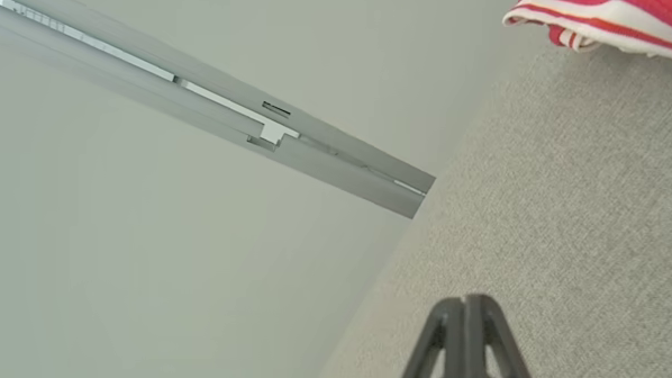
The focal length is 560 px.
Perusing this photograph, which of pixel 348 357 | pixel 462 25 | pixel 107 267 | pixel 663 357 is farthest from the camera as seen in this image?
pixel 107 267

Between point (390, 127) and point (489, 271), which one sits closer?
point (489, 271)

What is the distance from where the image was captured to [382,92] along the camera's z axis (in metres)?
0.741

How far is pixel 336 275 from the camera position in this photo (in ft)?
2.774

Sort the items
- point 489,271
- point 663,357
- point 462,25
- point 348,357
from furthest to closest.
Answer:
1. point 462,25
2. point 348,357
3. point 489,271
4. point 663,357

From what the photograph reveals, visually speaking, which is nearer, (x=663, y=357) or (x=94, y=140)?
(x=663, y=357)

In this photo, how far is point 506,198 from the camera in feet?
0.974

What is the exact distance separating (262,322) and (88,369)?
0.275m

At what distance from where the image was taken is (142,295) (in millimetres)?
854

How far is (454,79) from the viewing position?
2.395ft

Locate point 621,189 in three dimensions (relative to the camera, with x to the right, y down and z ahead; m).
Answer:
(0.114, -0.001, 0.208)

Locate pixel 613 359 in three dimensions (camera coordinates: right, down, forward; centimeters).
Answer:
(9.6, 5.8, 17.4)

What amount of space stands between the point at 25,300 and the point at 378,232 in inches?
19.82

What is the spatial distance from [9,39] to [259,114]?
0.275 meters

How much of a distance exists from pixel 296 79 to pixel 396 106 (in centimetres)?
12.9

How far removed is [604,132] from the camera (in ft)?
0.772

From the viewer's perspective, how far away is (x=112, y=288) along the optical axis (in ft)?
2.786

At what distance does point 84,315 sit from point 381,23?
0.589 m

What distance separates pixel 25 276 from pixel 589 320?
82.6 cm

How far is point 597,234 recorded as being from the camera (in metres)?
0.209

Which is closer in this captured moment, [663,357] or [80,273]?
[663,357]

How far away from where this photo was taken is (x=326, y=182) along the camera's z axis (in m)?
0.785

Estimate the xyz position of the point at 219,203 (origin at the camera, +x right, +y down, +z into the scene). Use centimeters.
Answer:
(-15.1, 2.2, 79.6)
